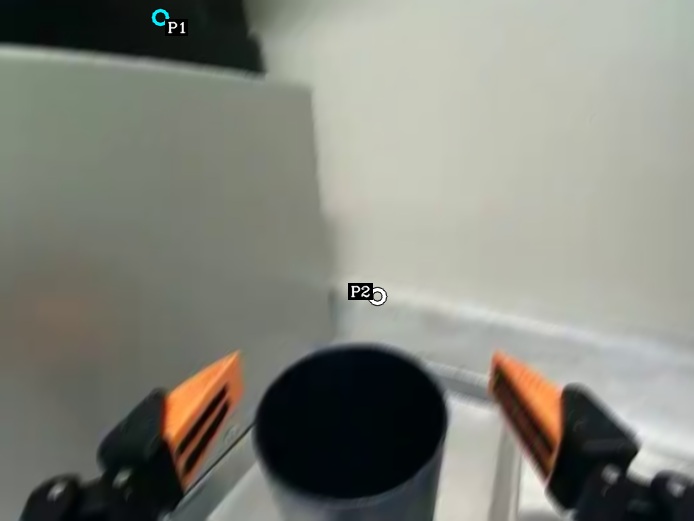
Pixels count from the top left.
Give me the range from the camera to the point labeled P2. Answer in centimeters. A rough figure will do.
41 centimetres

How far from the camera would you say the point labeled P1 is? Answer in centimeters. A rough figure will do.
22 centimetres

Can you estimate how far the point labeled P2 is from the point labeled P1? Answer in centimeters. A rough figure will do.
32 centimetres

